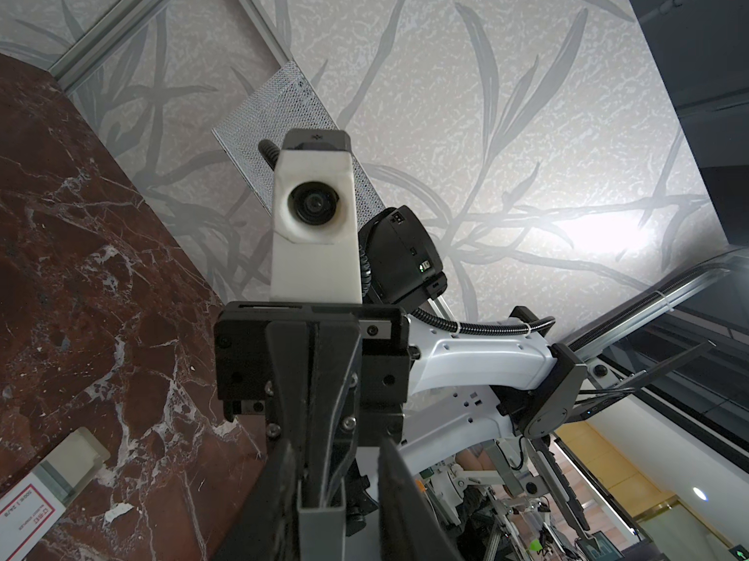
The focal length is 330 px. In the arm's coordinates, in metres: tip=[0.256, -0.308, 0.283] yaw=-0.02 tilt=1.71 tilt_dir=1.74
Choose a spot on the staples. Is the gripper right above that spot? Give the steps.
Staples: at (321, 532)
Where the gripper would land: below the image
Offset right in the image ~ 0.009 m
Offset up in the image ~ -0.009 m, after correcting for the viewing angle (in raw pixels, the point is above the landing spot)
Image right, in the arm's axes = (cos(yaw), sin(yaw)) = (cos(-0.02), sin(-0.02)) = (1.000, -0.020)
Image up, in the arm's axes = (-sin(yaw), cos(yaw)) = (0.020, 1.000)
Move = offset right * image right + offset up * image up = 0.009 * (1.000, -0.020) + (-0.009) * (0.020, 1.000) = (0.009, -0.009) m
Target = tip + move = (0.256, -0.308) + (0.009, -0.009) = (0.265, -0.317) m
Distance to move = sqrt(0.009**2 + (-0.009)**2) = 0.013 m
Lined up (within 0.02 m)? 0.013 < 0.02, so yes
